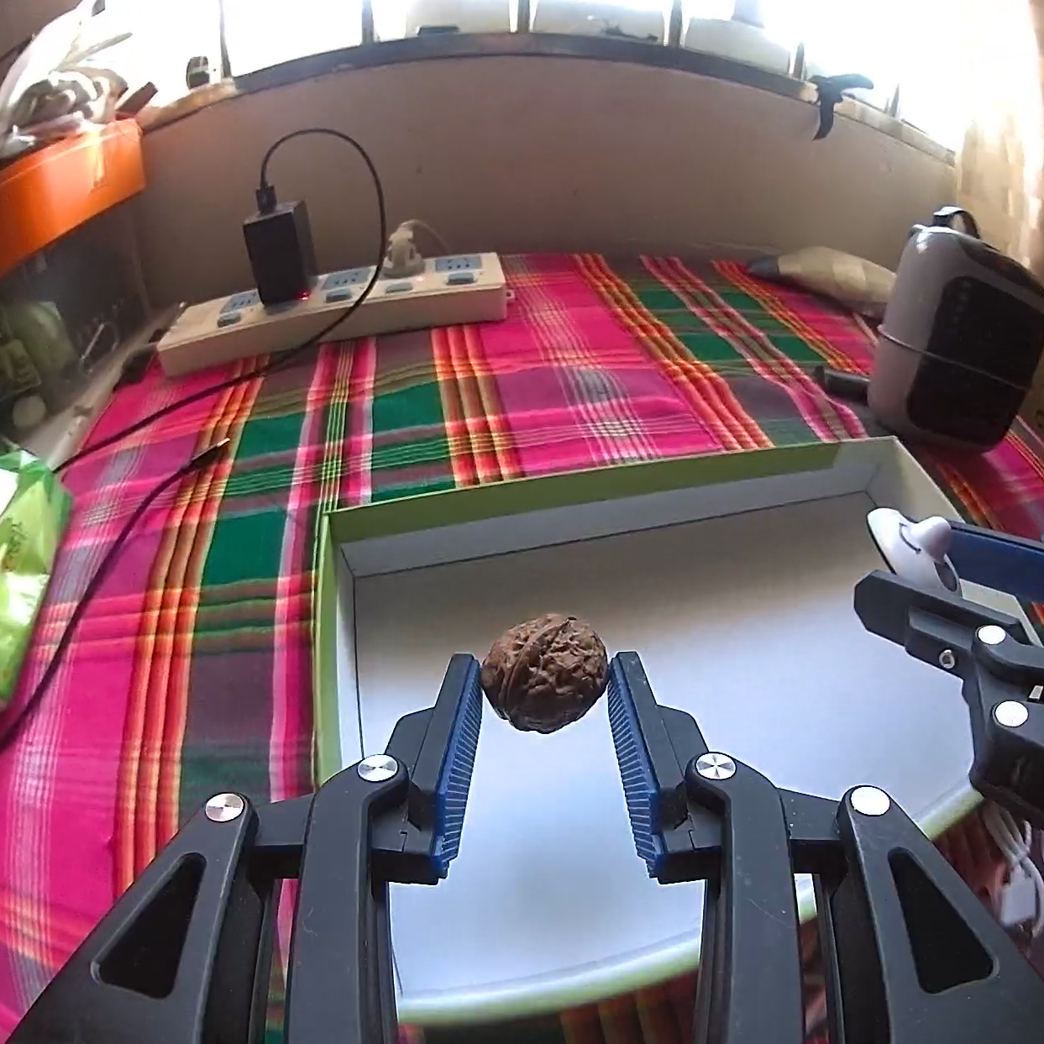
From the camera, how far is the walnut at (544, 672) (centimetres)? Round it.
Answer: 11
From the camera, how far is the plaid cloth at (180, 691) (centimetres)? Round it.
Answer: 15
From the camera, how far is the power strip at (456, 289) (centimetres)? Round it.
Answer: 30
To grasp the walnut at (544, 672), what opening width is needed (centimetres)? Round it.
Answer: 3
